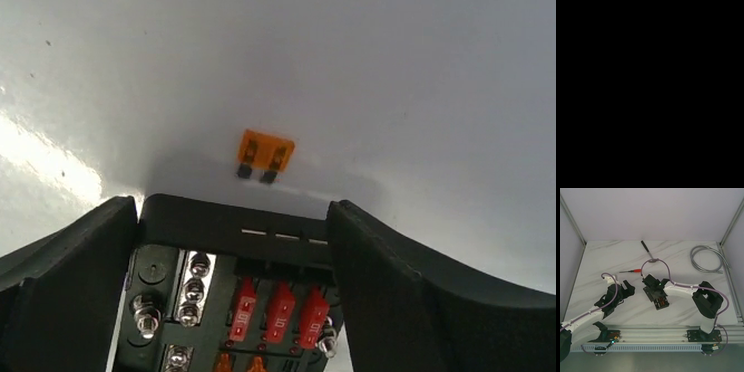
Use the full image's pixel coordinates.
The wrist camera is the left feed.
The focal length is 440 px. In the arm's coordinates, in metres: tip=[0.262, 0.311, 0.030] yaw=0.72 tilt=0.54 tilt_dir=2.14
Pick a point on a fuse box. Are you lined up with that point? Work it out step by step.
Fuse box: pixel (236, 313)
Where the gripper would land: (220, 188)
Offset right in the image ≈ 0.004 m
Offset up in the image ≈ -0.034 m
Image right, in the arm's axes = (cos(yaw), sin(yaw)) = (cos(0.72), sin(0.72)) = (0.752, 0.659)
Image up, in the arm's axes = (-sin(yaw), cos(yaw)) = (-0.659, 0.752)
Move = offset right × image right + offset up × image up = 0.004 × (0.752, 0.659) + (-0.034) × (-0.659, 0.752) = (0.025, -0.023) m
Target = tip + move = (0.262, 0.311) + (0.025, -0.023) = (0.287, 0.288) m
Length of the move = √(0.025² + (-0.023)²) = 0.034 m
Lined up (within 0.02 m)? 0.034 ≥ 0.02, so no
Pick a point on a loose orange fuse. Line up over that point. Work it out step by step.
Loose orange fuse: pixel (267, 153)
Where the gripper would land: (220, 188)
Offset right in the image ≈ 0.017 m
Offset up in the image ≈ 0.013 m
Image right, in the arm's axes = (cos(yaw), sin(yaw)) = (cos(0.72), sin(0.72)) = (0.752, 0.659)
Image up, in the arm's axes = (-sin(yaw), cos(yaw)) = (-0.659, 0.752)
Move = offset right × image right + offset up × image up = 0.017 × (0.752, 0.659) + 0.013 × (-0.659, 0.752) = (0.004, 0.021) m
Target = tip + move = (0.262, 0.311) + (0.004, 0.021) = (0.266, 0.332) m
Length of the move = √(0.004² + 0.021²) = 0.021 m
Lined up to begin with (within 0.02 m)? 0.021 ≥ 0.02, so no
